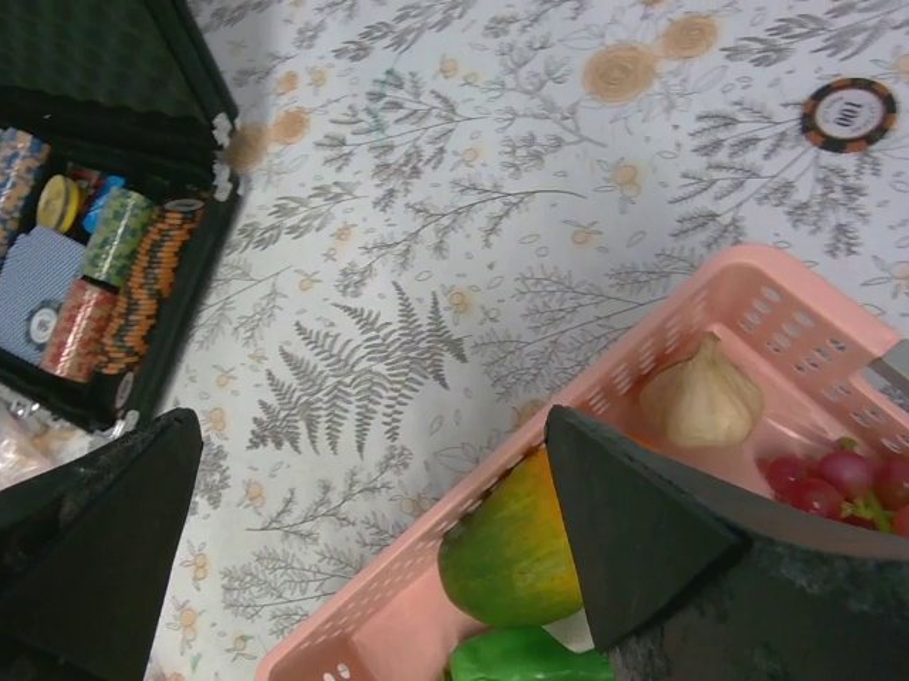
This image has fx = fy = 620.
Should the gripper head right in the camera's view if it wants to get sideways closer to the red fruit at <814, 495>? yes
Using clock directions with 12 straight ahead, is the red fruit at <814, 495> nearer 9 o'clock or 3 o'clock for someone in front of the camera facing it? 9 o'clock
